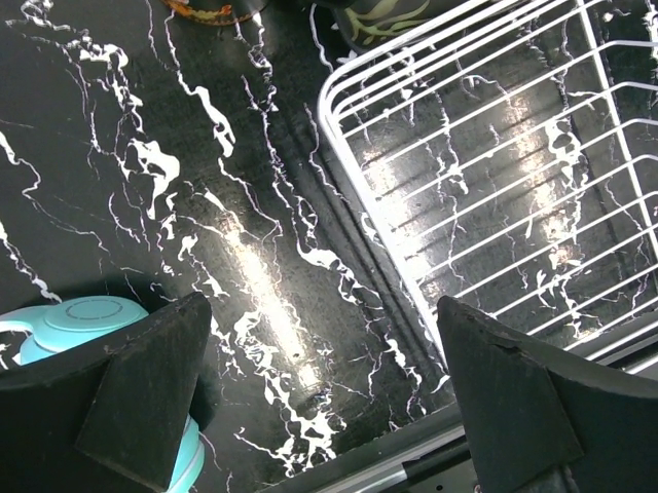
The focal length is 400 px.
My fingers vs the light blue cup: how far apart, left to right (metres)?
=> left: 0.162
How far forward of the tool tip is the light blue cup, along the tool axis (metres)?
=> 0.043
